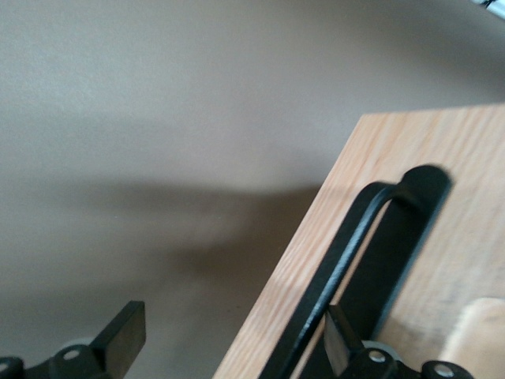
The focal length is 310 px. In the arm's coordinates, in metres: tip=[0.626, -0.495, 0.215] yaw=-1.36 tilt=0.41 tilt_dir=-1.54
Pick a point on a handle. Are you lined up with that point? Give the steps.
Handle: pixel (370, 253)
Going straight down, the gripper lands at: (169, 200)
Error right in the image ≈ 0.074 m
Error up in the image ≈ 0.017 m, after correcting for the viewing angle (in raw pixels, the point is below the landing spot)
Image right, in the arm's axes = (cos(yaw), sin(yaw)) = (cos(-1.36), sin(-1.36)) = (0.209, -0.978)
Image up, in the arm's axes = (-sin(yaw), cos(yaw)) = (0.978, 0.209)
Move = error right × image right + error up × image up = 0.074 × (0.209, -0.978) + 0.017 × (0.978, 0.209) = (0.032, -0.069) m
Goal = tip + move = (0.626, -0.495) + (0.032, -0.069) = (0.658, -0.564) m
Length of the move = √(0.032² + (-0.069)²) = 0.076 m
Lined up (within 0.02 m)? 0.076 ≥ 0.02, so no
